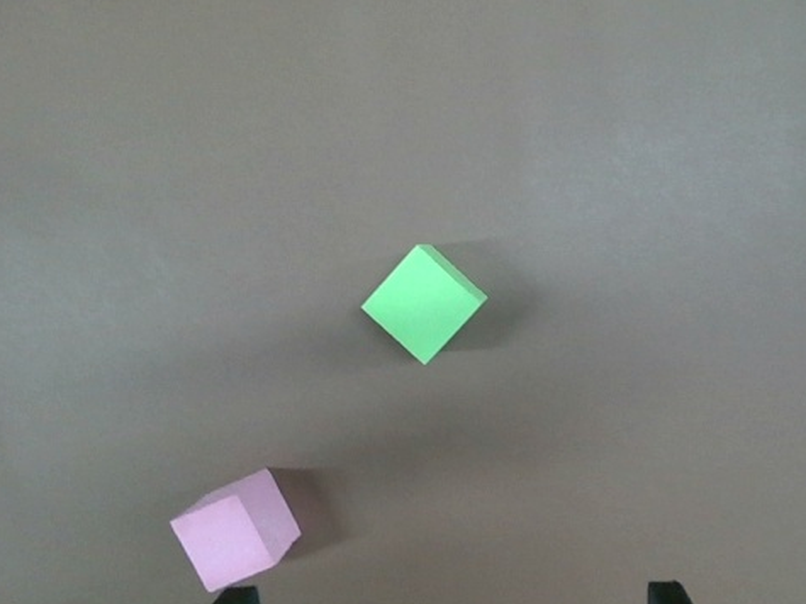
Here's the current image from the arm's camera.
To be in line with the green block @ (425, 301), the fingertips should slide 0.04 metres to the left.
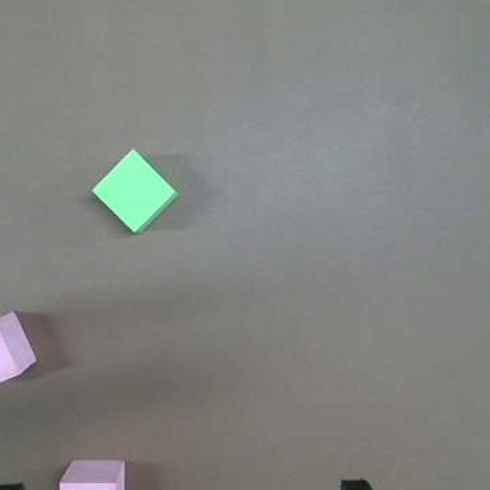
To be in line with the green block @ (132, 189), the fingertips should slide 0.08 metres to the left.
